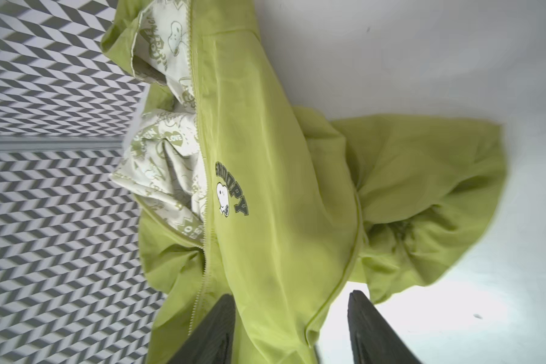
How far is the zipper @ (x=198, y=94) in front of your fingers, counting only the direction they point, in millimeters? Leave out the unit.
138
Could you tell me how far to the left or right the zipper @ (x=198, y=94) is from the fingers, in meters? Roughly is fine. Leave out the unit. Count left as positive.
0.07
